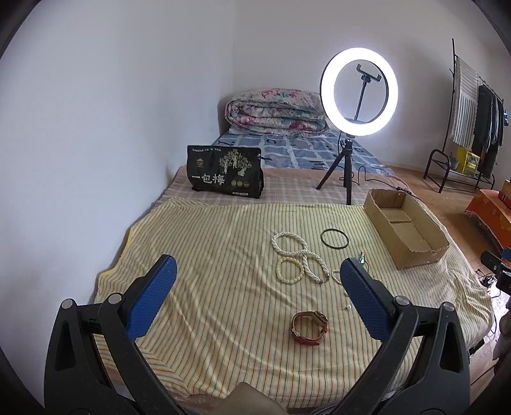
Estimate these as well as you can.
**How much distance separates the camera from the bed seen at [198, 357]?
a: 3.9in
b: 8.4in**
b

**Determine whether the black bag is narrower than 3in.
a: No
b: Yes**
a

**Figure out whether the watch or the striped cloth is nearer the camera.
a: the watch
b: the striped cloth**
a

